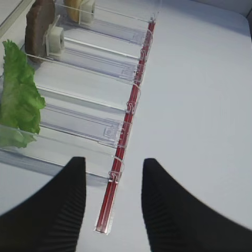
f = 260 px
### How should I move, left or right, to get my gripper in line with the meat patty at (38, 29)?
left

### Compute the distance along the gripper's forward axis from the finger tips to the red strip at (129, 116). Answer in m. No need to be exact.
0.23 m

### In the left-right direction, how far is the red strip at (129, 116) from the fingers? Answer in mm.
right by 18 mm

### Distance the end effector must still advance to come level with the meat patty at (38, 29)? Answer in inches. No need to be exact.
10 in

